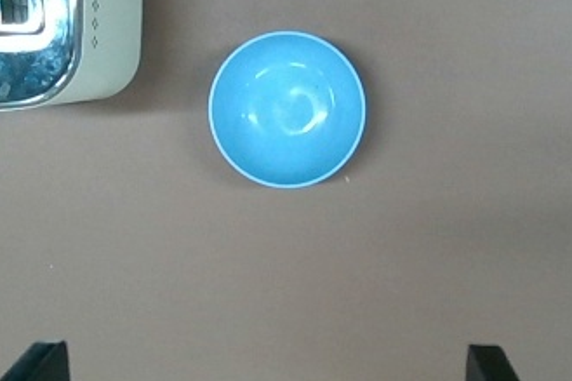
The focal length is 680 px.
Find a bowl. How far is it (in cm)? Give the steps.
Position in the image: (287, 101)
Opposite edges: (209, 109), (365, 109)
Size in pixels = 365 - 209 = 156 px
Real size ≈ 13.6 cm
Distance = focal length * real size / size in pixels = 680 * 13.6 / 156 = 59.3 cm
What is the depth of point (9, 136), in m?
0.638
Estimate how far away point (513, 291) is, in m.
0.638
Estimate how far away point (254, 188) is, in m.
0.638
